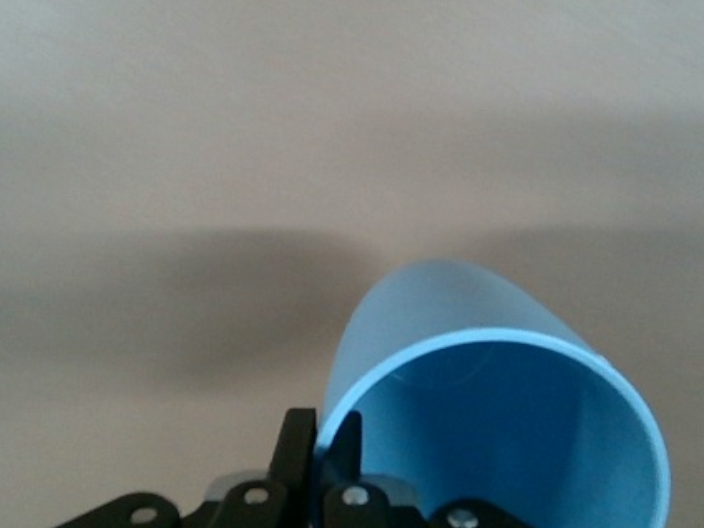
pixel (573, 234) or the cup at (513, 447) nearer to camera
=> the cup at (513, 447)
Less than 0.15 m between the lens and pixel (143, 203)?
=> nope
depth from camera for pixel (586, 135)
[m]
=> 0.292 m
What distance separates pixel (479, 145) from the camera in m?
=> 0.291 m
